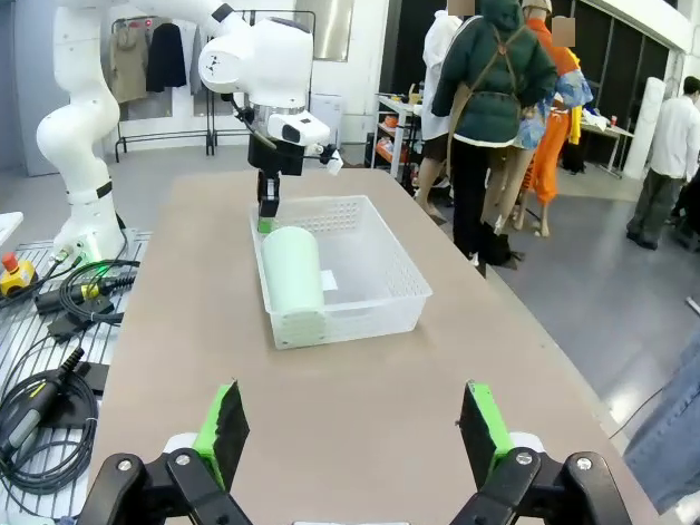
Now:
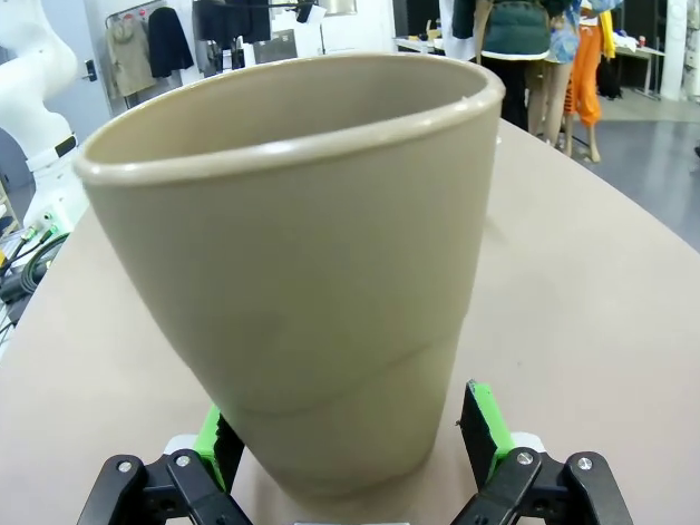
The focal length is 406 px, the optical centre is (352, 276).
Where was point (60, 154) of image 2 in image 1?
[100, 195]
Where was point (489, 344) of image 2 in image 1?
[411, 402]
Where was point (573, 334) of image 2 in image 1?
[455, 402]
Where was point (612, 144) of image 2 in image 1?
[563, 221]
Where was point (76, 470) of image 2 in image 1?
hidden
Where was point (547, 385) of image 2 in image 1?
[437, 425]
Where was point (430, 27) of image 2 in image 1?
[413, 90]
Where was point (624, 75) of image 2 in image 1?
[590, 151]
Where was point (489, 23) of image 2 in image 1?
[466, 110]
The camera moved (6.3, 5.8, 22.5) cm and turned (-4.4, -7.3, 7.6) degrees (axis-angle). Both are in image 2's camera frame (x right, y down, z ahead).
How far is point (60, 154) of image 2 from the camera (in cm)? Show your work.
In image 1: (100, 195)
Lens distortion: too large to triangulate
Estimated depth ≈ 59.7 cm
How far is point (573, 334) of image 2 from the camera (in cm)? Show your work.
In image 1: (455, 402)
Lens distortion: too large to triangulate
Estimated depth ≈ 21.4 cm
